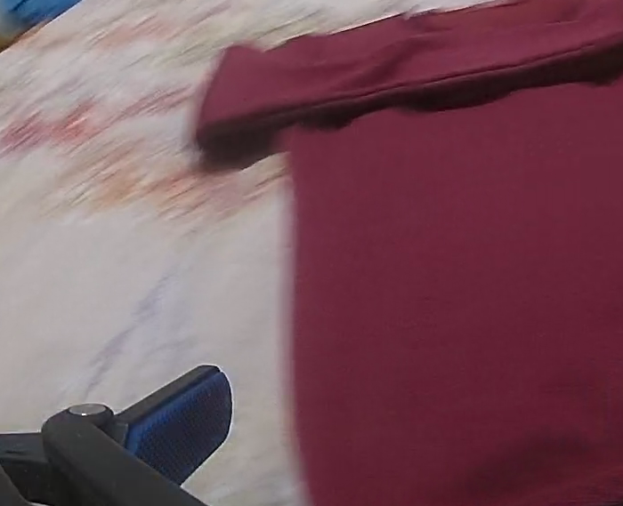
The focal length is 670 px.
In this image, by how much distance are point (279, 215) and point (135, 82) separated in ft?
1.315

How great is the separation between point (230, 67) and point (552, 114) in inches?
10.55

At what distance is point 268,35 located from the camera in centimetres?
69.7

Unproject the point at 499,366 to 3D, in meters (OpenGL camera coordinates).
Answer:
(0.061, -0.038, -0.212)

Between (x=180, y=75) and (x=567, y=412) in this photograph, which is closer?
(x=567, y=412)

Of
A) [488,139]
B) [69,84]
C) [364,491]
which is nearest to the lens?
[364,491]

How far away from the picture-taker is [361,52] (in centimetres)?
53.2

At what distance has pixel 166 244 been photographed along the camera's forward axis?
363mm

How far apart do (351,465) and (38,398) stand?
0.158 metres

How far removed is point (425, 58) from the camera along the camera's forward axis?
1.526 ft

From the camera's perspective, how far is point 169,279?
1.090 ft

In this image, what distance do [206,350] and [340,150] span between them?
155 mm

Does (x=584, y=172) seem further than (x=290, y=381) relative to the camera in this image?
Yes

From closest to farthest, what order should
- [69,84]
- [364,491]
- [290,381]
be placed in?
1. [364,491]
2. [290,381]
3. [69,84]

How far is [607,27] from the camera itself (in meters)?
0.435

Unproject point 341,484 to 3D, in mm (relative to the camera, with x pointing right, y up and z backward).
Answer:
(7, -68, -188)

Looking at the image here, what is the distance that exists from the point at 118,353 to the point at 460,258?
156mm

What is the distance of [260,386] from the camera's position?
25.0 centimetres

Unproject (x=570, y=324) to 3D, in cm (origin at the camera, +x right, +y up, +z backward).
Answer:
(9.0, -2.6, -22.0)

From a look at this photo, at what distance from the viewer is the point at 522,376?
206 millimetres

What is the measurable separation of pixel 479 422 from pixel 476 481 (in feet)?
0.070

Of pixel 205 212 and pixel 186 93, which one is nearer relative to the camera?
pixel 205 212

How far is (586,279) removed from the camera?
235mm
